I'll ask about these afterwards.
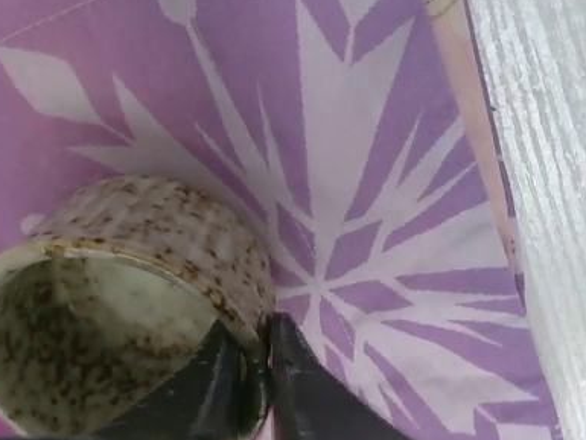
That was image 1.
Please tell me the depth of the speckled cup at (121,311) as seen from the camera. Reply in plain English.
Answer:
Looking through the camera, the speckled cup at (121,311) is about 15.7cm away.
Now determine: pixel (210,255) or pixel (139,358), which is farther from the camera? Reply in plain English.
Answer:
Of pixel (210,255) and pixel (139,358), the more remote from the camera is pixel (139,358).
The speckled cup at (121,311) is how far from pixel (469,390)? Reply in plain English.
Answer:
The estimated distance from the speckled cup at (121,311) to pixel (469,390) is 10.3cm.
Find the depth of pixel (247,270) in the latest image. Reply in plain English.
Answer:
Pixel (247,270) in the latest image has a depth from the camera of 13.6cm.
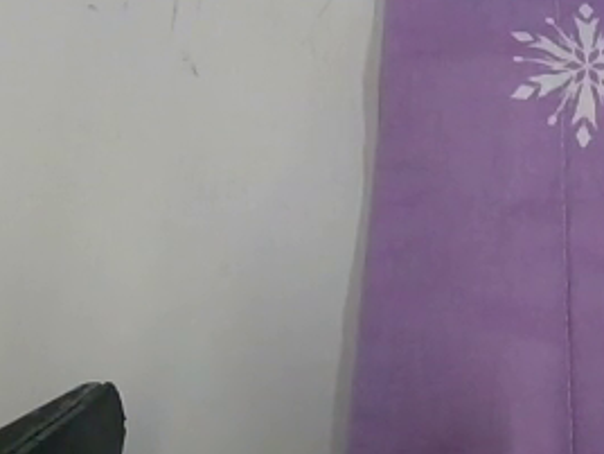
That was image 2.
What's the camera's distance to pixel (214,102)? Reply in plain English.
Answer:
From the viewpoint of this photo, pixel (214,102) is 23.6cm away.
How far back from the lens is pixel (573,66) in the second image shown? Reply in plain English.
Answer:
From where the picture was taken, pixel (573,66) in the second image shown is about 23.1cm away.
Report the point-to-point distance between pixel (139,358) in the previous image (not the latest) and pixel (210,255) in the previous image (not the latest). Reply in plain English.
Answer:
Measured in 3D, the distance from pixel (139,358) in the previous image (not the latest) to pixel (210,255) in the previous image (not the latest) is 5.1cm.
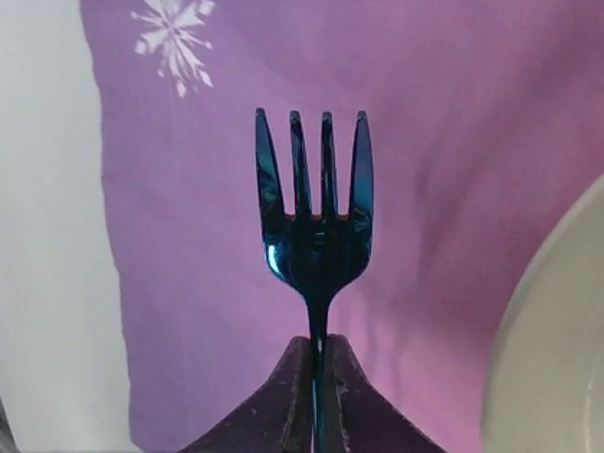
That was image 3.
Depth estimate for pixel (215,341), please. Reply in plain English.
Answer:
The distance between the lens and pixel (215,341) is 23.6cm.
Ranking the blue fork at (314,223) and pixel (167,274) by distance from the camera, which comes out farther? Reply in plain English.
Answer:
Seen from the camera, of the blue fork at (314,223) and pixel (167,274) the further one is pixel (167,274).
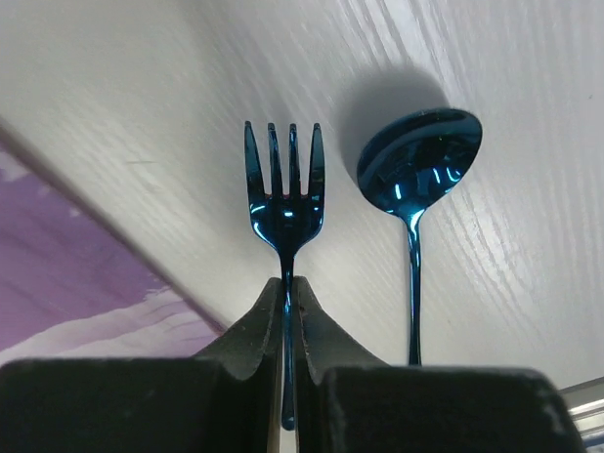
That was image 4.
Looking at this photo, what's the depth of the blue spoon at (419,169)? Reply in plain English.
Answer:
From the viewpoint of this photo, the blue spoon at (419,169) is 12.6cm away.
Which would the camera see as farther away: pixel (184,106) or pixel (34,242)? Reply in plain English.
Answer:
Checking pixel (184,106) against pixel (34,242), the farther from the camera turns out to be pixel (34,242).
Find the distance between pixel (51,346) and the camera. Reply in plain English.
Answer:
The distance between the lens and pixel (51,346) is 19.3cm.
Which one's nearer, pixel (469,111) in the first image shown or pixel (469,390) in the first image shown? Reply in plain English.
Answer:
For pixel (469,111) in the first image shown versus pixel (469,390) in the first image shown, closer to the camera is pixel (469,111) in the first image shown.
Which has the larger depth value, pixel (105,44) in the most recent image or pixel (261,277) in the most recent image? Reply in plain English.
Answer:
In terms of distance to the camera, between pixel (105,44) in the most recent image and pixel (261,277) in the most recent image the larger belongs to pixel (261,277) in the most recent image.
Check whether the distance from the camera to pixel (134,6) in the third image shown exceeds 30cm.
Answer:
No
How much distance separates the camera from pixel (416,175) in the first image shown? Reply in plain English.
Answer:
The distance between the lens and pixel (416,175) in the first image shown is 14.7cm.
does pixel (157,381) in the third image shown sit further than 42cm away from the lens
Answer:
No
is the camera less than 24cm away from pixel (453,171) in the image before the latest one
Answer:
Yes
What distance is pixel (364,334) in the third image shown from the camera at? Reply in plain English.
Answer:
The camera sees pixel (364,334) in the third image shown at a depth of 17.5cm.
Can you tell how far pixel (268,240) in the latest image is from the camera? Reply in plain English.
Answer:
In camera coordinates, pixel (268,240) in the latest image has a depth of 12.5cm.
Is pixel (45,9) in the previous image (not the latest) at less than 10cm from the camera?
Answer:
No
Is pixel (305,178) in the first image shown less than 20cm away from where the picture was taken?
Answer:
Yes
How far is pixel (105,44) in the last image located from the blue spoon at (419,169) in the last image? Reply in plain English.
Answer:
distance from pixel (105,44) in the last image to the blue spoon at (419,169) in the last image is roughly 10.4cm
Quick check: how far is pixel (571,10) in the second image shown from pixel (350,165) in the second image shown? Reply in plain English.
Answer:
The 3D distance between pixel (571,10) in the second image shown and pixel (350,165) in the second image shown comes to 7.8cm.
